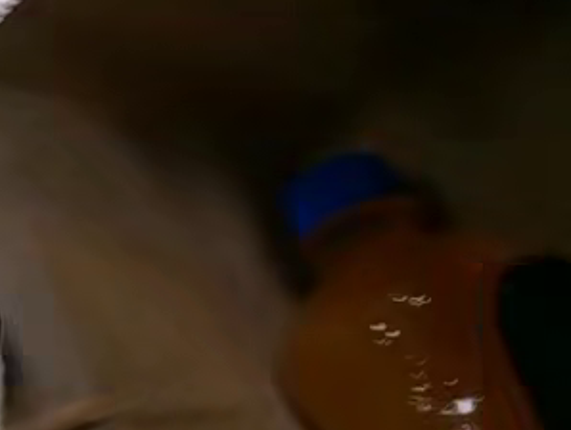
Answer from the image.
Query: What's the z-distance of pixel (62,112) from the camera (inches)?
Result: 4.6
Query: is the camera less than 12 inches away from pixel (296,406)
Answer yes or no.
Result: Yes.
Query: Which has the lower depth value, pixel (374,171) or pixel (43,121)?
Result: pixel (43,121)
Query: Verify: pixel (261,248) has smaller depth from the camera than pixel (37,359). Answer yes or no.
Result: No.
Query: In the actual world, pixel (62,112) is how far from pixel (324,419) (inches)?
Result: 2.8
